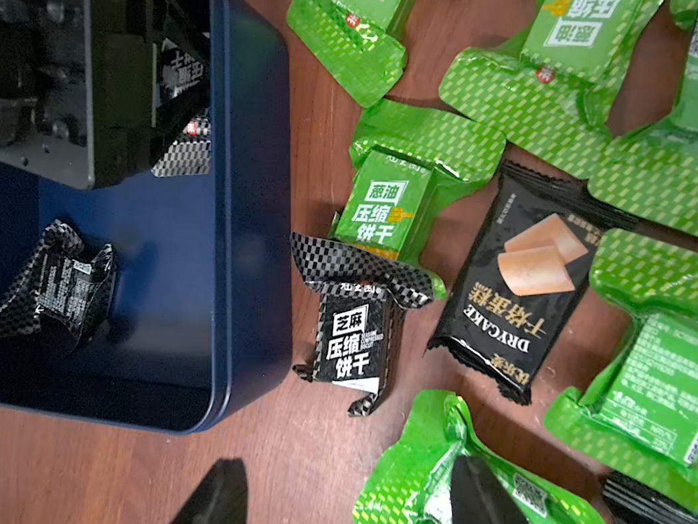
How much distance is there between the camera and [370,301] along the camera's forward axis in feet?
0.644

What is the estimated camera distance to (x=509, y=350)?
6.94 inches

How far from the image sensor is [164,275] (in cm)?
25.8

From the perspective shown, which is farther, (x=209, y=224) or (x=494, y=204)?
(x=209, y=224)

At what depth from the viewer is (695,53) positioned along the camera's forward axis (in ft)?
0.491

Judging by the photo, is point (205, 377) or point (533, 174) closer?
point (533, 174)

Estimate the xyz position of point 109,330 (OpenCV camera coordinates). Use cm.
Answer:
(-14.3, 3.7, 27.5)

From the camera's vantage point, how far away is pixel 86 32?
0.439 ft

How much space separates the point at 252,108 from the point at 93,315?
0.161 metres

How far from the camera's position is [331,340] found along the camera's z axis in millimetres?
201

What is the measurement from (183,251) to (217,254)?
83mm

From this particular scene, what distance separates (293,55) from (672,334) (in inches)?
7.82

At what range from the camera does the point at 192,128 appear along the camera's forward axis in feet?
0.741

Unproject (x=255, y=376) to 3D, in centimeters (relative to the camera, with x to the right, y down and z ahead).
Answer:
(-4.1, 4.6, 20.2)

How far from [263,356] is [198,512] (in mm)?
132

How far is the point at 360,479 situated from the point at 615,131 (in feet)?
0.595

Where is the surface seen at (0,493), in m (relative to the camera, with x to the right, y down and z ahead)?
(-0.244, 0.150, 0.329)

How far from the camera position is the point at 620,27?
155mm

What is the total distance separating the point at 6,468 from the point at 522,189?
1.237 ft

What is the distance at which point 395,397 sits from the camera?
0.696ft
